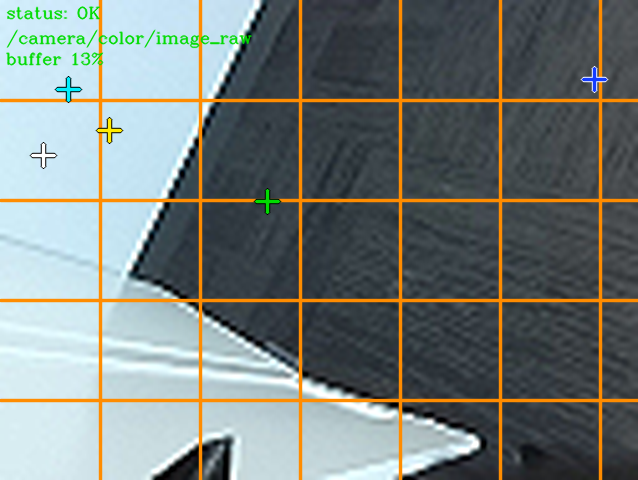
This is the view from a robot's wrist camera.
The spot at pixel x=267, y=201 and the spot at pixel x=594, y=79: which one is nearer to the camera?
The spot at pixel x=594, y=79 is nearer the lens.
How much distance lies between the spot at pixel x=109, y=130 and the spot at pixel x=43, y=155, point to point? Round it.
17 centimeters or so.
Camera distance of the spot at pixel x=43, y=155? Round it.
About 106 centimeters.
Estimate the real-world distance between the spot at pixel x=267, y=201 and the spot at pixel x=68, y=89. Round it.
Close to 55 centimeters.
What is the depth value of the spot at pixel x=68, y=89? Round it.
The camera is 105 centimeters from the spot at pixel x=68, y=89.
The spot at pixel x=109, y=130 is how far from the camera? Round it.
About 114 centimeters.
